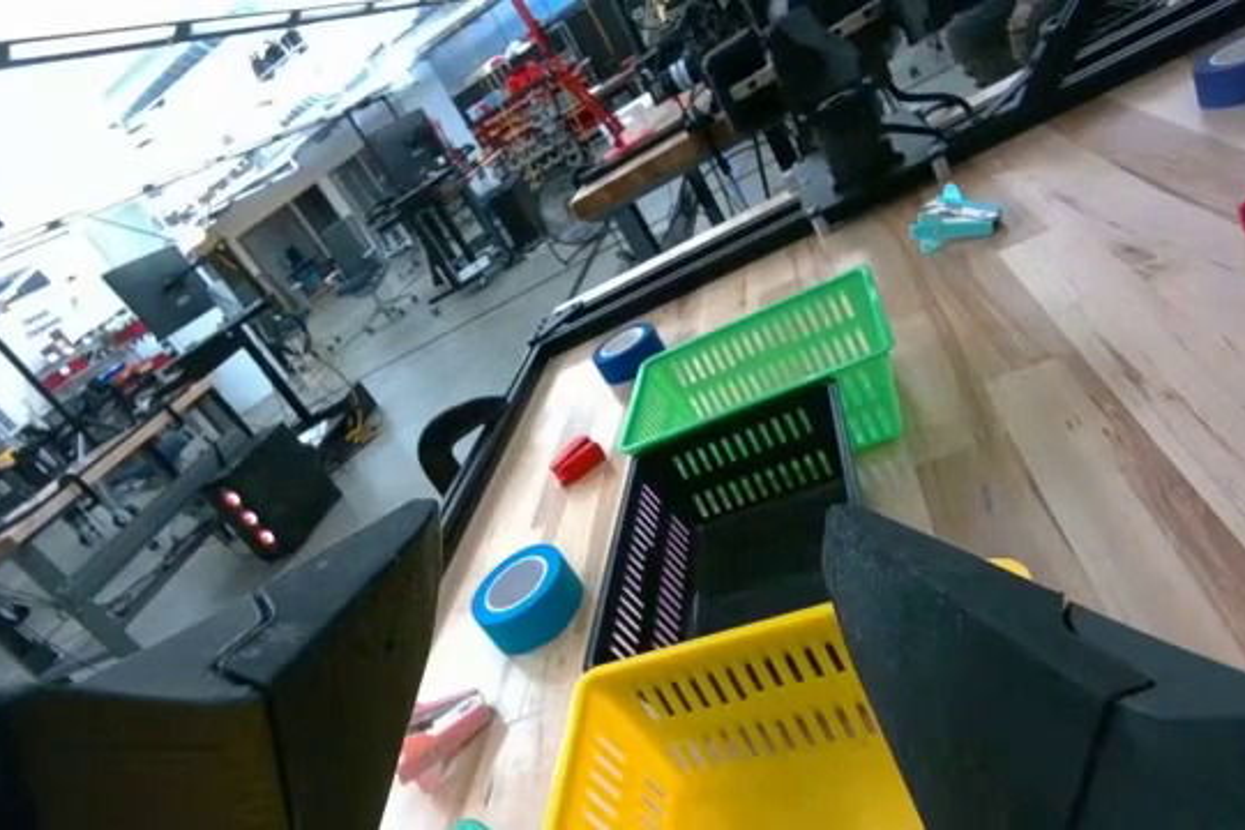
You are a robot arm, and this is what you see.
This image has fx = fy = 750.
Question: In this photo, with respect to the blue tape roll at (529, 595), does the black bin at (734, 492) appear left or right?
Answer: right

Question: The black bin at (734, 492) is the goal; which way does the yellow basket at (722, 729) move relative to the camera: farther or closer?
Answer: farther

Question: Direction check: does moving the blue tape roll to the green basket at (815, 335) mean going left or right in the image?
Answer: right

Question: Tell me whether the blue tape roll has to head closer to the camera or farther from the camera to reach the yellow basket at (722, 729).
Answer: closer

Question: The yellow basket at (722, 729) is fixed. To meet it, should the green basket at (815, 335) go farther from the camera or closer to the camera? Reply with one of those two words.
Answer: closer

Question: To reach the yellow basket at (722, 729), does the blue tape roll need to go left or right, judging by the image?
Answer: right

Question: Assuming the yellow basket at (722, 729) stays put, should the black bin at (734, 492) be carried down or up in the picture to reach it?
Answer: down

